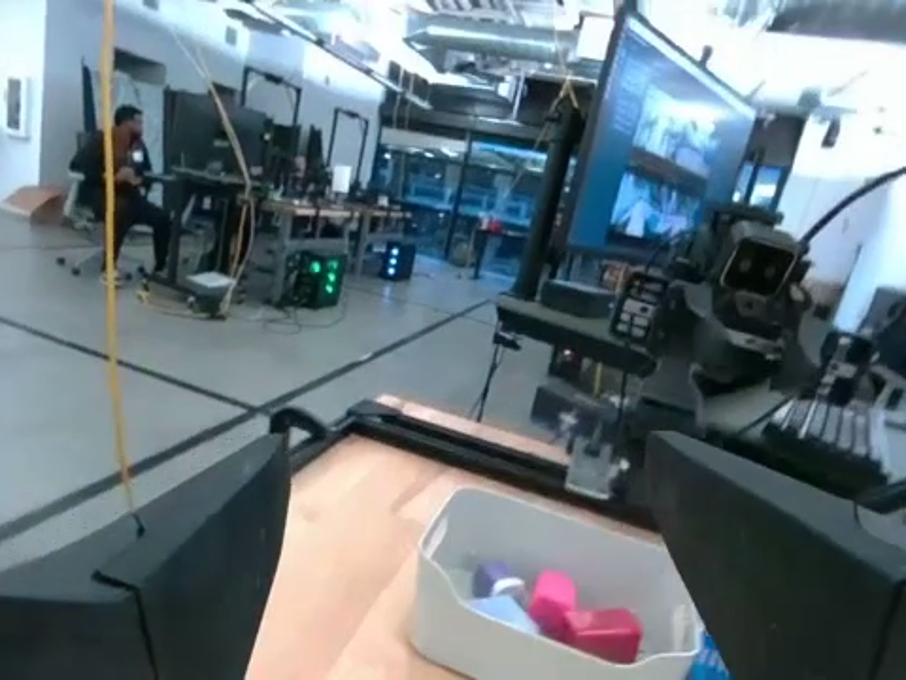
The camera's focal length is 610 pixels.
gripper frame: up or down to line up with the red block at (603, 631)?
down

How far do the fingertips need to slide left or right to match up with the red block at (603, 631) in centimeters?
12.8 right

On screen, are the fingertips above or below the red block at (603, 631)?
above

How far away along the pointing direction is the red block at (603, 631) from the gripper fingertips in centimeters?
24.5

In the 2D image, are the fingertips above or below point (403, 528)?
above

